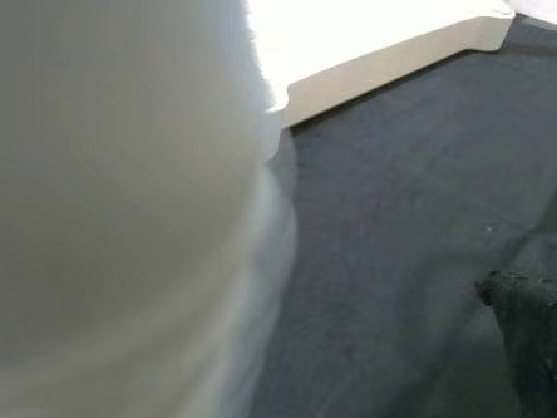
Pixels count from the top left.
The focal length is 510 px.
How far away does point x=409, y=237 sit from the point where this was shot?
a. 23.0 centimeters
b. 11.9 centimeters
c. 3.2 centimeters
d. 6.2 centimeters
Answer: a. 23.0 centimeters
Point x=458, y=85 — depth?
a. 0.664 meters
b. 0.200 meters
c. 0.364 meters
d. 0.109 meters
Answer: c. 0.364 meters
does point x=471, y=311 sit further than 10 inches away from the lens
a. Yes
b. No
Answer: b. No
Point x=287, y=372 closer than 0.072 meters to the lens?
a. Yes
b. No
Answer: b. No
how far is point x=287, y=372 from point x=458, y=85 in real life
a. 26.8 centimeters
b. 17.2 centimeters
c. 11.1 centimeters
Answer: a. 26.8 centimeters
